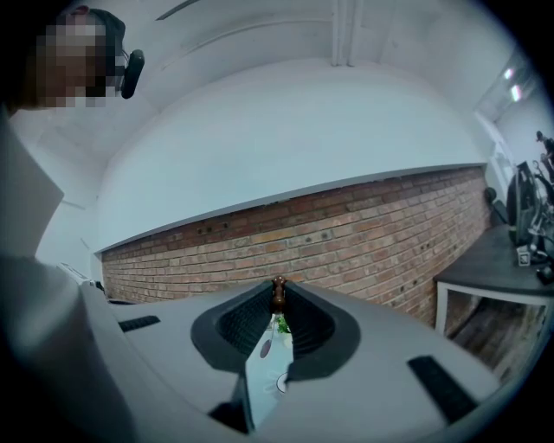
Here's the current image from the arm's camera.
Prompt: Tell me the distance from the camera to the spot at (308, 326).
Response: 7.0 centimeters.

Prompt: Tell me the distance from the camera to the spot at (213, 246).
Response: 71.7 centimeters.

Prompt: Tell me the distance from the camera to the spot at (338, 288).
Response: 56.9 centimeters.

Prompt: Tell me the distance from the camera to the spot at (261, 143).
Response: 64.9 centimeters.

Prompt: Tell me the distance from the camera to the spot at (316, 180).
Response: 55.7 centimeters.

